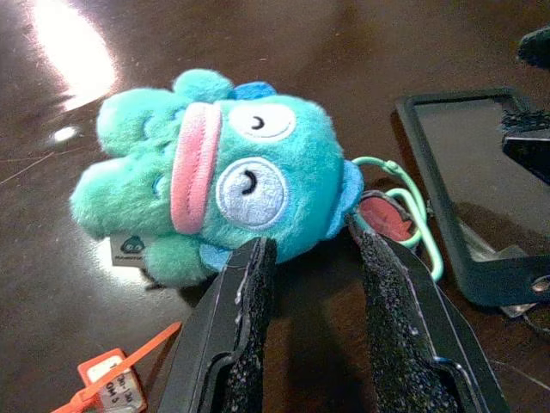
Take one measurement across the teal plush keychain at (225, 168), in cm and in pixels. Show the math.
Physical span: about 9.1 cm
Opposite edges: (69, 208), (337, 140)
Span in the image = sqrt((337 - 69)^2 + (208 - 140)^2) = 276 px
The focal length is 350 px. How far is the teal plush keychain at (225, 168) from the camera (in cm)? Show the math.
Distance from the camera = focal length * physical span / span in the image = 350 * 9.1 / 276 = 11.5 cm
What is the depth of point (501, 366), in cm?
12.6
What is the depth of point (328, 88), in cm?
19.4
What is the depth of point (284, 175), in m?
0.11
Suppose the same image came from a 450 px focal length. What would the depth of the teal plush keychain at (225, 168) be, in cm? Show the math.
Distance from the camera = focal length * physical span / span in the image = 450 * 9.1 / 276 = 14.8 cm
